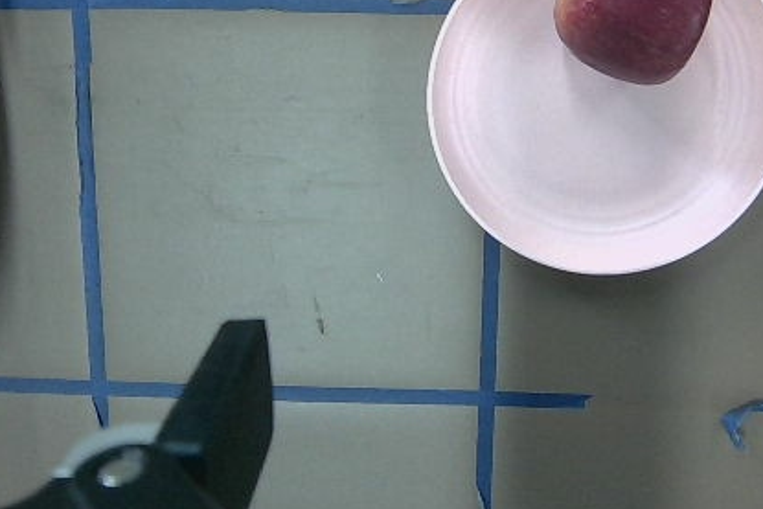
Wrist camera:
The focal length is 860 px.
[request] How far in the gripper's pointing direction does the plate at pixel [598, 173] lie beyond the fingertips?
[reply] 33.3 cm.
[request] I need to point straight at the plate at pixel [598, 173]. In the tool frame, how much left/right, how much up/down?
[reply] Move the gripper 5.8 cm right and 5.4 cm down.
